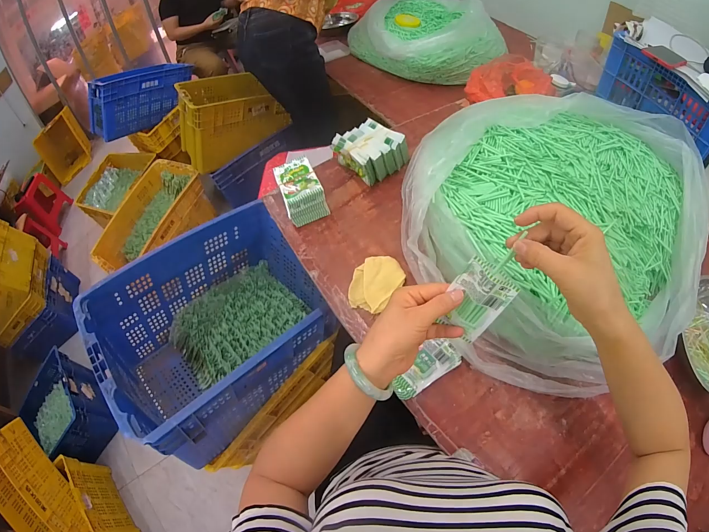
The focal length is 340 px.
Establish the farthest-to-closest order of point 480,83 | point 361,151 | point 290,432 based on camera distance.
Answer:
1. point 480,83
2. point 361,151
3. point 290,432

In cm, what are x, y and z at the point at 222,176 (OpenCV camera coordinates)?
(-58.6, -38.3, 136.9)

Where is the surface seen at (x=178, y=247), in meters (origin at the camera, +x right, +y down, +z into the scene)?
(-0.435, -0.047, 0.753)

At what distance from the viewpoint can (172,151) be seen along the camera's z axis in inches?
61.05

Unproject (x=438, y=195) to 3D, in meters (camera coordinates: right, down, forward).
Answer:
(0.126, -0.108, 0.503)

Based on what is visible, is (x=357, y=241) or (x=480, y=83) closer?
(x=357, y=241)

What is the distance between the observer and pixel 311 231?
0.631 meters

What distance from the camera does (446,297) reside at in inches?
13.69

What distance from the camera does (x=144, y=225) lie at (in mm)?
1464

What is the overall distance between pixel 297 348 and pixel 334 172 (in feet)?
1.225

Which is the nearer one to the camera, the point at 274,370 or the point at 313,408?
the point at 313,408

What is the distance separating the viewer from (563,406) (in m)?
0.409

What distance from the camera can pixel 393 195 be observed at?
64.9 cm

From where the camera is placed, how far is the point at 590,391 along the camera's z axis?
38.2 cm

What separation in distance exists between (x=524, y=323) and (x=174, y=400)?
84.7 cm

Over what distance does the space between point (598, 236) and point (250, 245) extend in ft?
2.895

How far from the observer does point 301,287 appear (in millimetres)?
936

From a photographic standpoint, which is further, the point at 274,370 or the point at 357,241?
the point at 274,370

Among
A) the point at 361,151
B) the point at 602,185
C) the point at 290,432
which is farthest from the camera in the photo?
the point at 361,151

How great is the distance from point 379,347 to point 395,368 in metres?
0.033

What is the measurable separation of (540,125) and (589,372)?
454 millimetres

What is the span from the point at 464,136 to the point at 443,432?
461 mm

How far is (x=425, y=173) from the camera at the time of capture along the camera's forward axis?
505 mm
